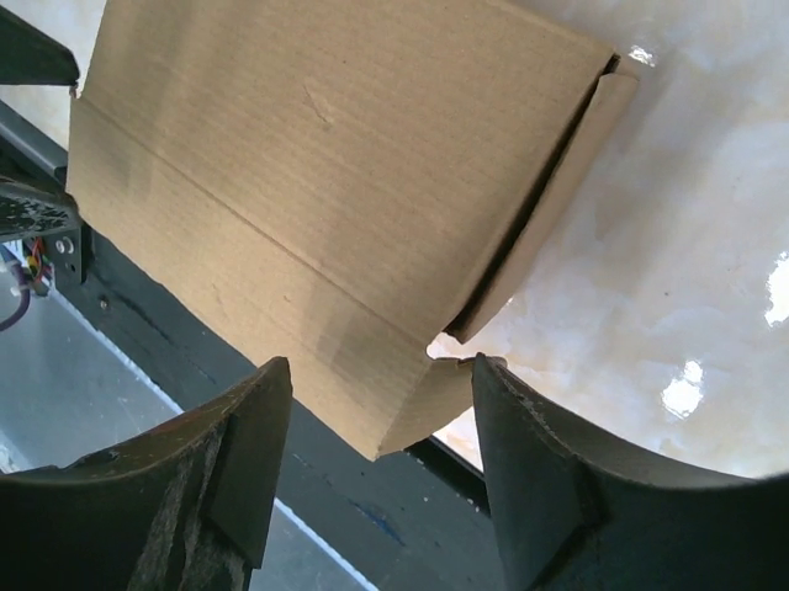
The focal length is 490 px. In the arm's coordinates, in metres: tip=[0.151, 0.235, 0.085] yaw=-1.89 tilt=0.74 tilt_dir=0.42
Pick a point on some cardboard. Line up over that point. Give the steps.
Cardboard: pixel (327, 171)
Where the gripper would land: (382, 364)
Offset right in the image ≈ -0.024 m
Offset up in the image ≈ 0.055 m
Image right, in the arm's axes = (cos(yaw), sin(yaw)) = (cos(-1.89), sin(-1.89)) = (-0.314, -0.949)
Image up, in the arm's axes = (-sin(yaw), cos(yaw)) = (0.949, -0.314)
Move = offset right × image right + offset up × image up = -0.024 × (-0.314, -0.949) + 0.055 × (0.949, -0.314) = (0.060, 0.006) m
New position = tip + move = (0.151, 0.235) + (0.060, 0.006) = (0.211, 0.241) m
Distance to move = √(0.060² + 0.006²) = 0.060 m
Lined up before the move (within 0.02 m)? 0.060 ≥ 0.02, so no
